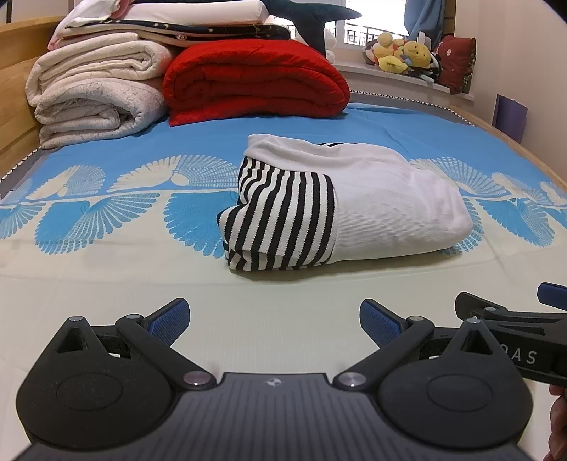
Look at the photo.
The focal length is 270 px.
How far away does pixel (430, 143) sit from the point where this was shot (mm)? 669 millimetres.
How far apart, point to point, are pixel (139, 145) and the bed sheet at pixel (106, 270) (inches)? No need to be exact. 18 inches.
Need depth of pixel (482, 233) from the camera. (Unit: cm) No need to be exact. 35 centimetres.
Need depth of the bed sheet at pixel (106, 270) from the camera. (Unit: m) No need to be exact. 0.29 metres.
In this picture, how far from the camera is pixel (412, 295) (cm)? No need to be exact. 27 centimetres.
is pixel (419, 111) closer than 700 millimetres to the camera No.
